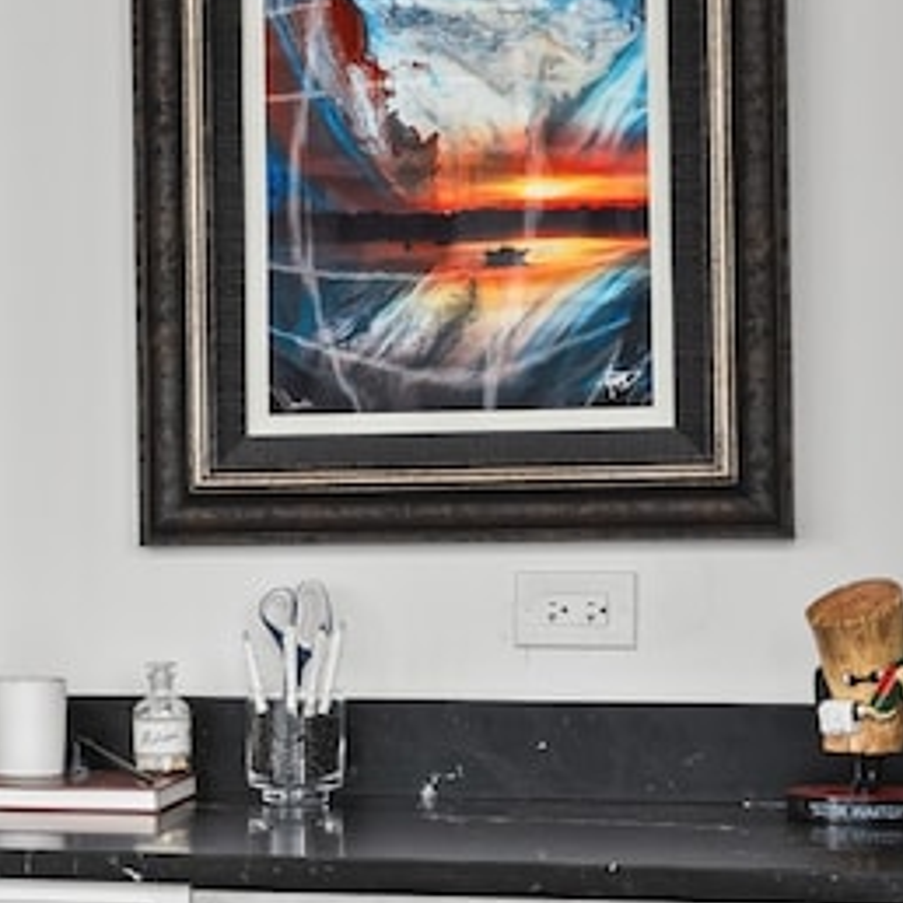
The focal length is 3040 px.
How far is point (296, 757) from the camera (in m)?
3.357
